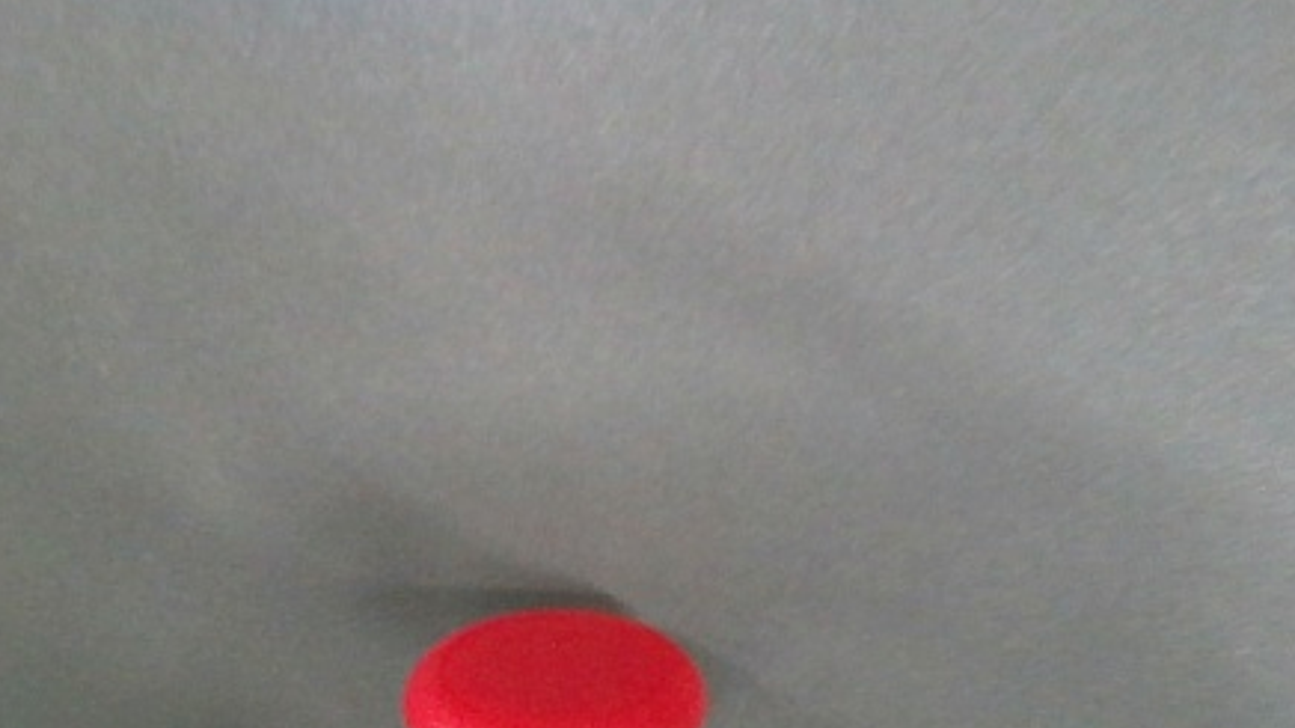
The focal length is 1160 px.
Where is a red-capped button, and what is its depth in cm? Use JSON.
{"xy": [550, 705], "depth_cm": 14.4}
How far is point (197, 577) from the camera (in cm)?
16.9
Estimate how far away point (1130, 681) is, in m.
0.161
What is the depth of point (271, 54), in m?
0.147
